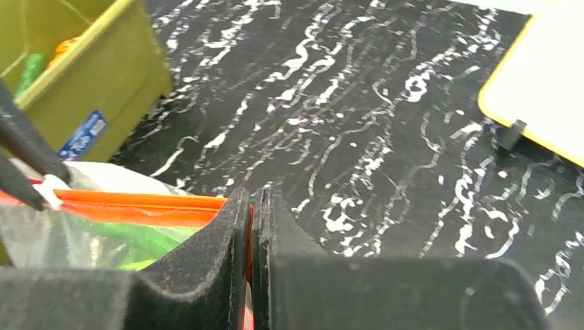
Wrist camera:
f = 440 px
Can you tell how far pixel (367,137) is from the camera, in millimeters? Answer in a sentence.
Measured from the camera, pixel (367,137) is 496 millimeters away.
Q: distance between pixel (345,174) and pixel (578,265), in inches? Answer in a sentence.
The distance separating pixel (345,174) and pixel (578,265) is roughly 8.7 inches.
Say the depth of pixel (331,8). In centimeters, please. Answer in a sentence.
The estimated depth of pixel (331,8) from the camera is 65.5 centimeters.
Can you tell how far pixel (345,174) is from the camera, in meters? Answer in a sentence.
The camera sees pixel (345,174) at a depth of 0.472 meters.
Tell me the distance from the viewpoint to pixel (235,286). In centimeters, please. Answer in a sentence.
The camera sees pixel (235,286) at a depth of 9.9 centimeters.
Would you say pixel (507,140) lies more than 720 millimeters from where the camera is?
No
